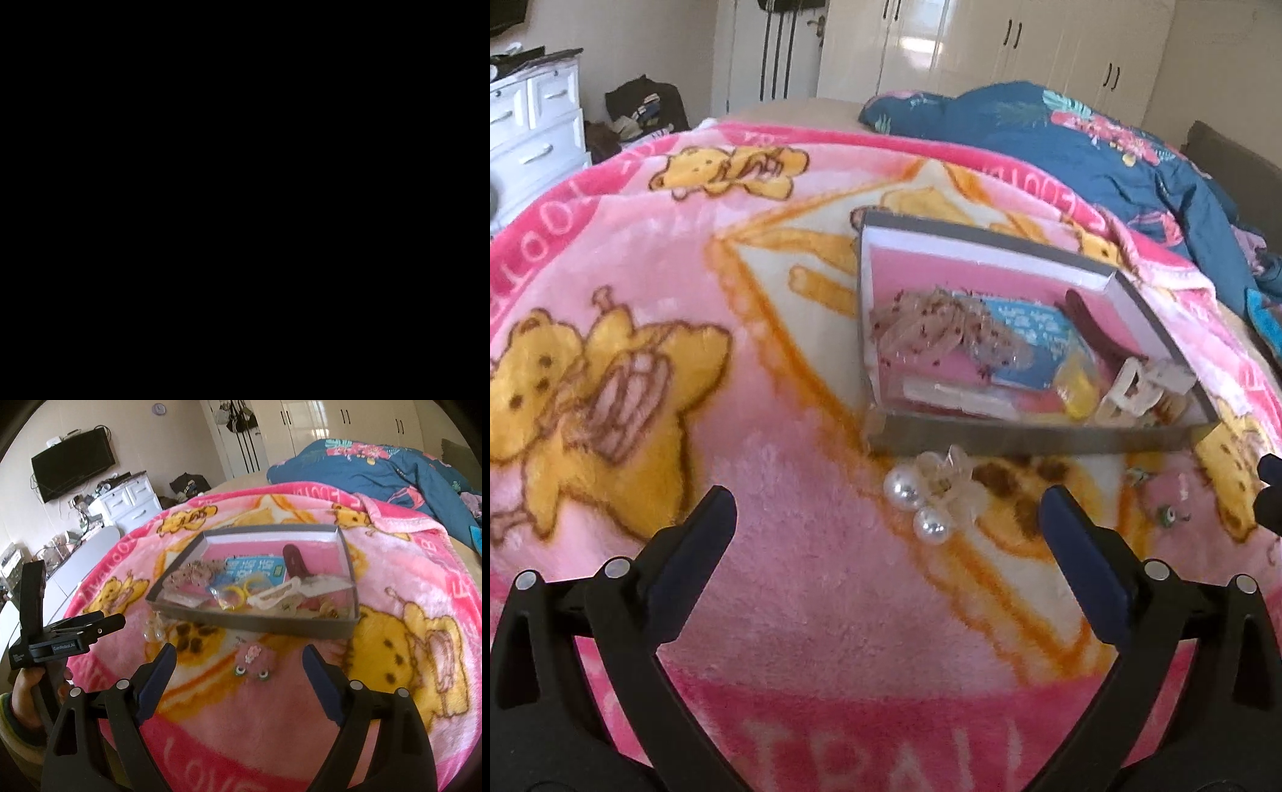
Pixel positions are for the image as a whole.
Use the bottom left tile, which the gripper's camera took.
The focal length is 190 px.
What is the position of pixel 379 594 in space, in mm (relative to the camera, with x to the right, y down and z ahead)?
(198, -5, 208)

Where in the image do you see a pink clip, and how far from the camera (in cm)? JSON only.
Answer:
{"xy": [251, 666], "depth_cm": 16.9}

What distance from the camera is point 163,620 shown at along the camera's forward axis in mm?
263

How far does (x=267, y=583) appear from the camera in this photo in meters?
0.269

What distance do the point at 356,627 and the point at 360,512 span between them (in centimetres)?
34.0

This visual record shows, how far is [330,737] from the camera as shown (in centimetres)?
11.5

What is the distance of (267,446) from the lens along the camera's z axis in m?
1.879

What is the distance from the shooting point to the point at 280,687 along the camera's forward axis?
0.550 feet

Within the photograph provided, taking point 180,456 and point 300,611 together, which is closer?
point 300,611

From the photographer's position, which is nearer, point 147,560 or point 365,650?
point 365,650

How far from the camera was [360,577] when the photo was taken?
241 mm

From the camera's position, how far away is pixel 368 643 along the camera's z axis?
170mm

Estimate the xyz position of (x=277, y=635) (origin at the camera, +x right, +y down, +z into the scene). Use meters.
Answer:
(0.045, 0.045, 0.215)

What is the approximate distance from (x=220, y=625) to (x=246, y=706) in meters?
0.113

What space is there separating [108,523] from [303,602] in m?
1.491

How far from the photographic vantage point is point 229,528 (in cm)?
38.7

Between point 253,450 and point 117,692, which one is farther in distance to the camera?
point 253,450

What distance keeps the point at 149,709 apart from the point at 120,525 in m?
1.533
